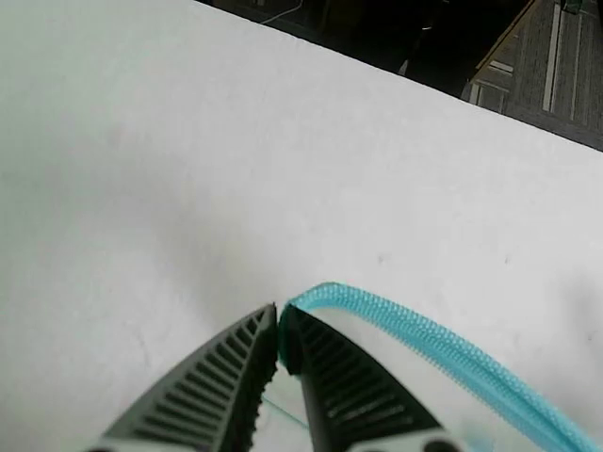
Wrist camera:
Input: Tell me: the point at (97, 379) or the point at (256, 196), which is nearer the camera?
Output: the point at (97, 379)
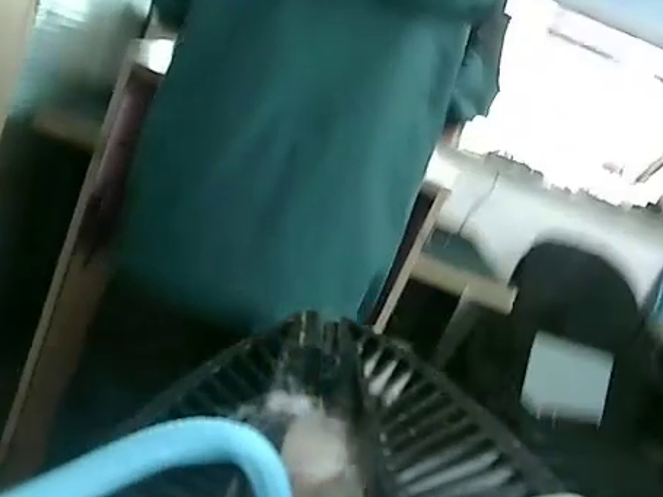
Input: Tell me: the point at (520, 468) or the point at (641, 146), which is nearer the camera?
Output: the point at (520, 468)
